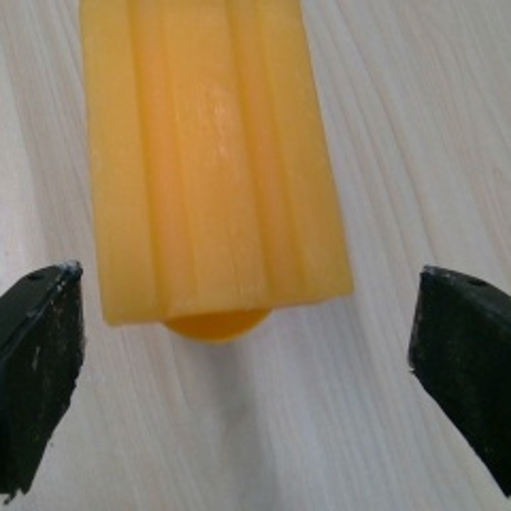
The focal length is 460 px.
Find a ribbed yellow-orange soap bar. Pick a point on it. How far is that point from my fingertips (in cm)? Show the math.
Where the fingertips would meet: at (238, 282), depth: about 11.2 cm
Ribbed yellow-orange soap bar: at (222, 245), depth: about 12.7 cm
Forward = object depth - fingertip depth = 12.7 - 11.2 = 1.5 cm
Right of the fingertips: about -0.3 cm
Down from the fingertips: about -0.9 cm
Total distance = sqrt(forward^2 + right^2 + down^2) = sqrt(1.5^2 + (-0.3)^2 + (-0.9)^2) = 1.8 cm
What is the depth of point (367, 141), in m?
0.241
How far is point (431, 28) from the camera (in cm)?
26.2
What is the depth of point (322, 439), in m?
0.205
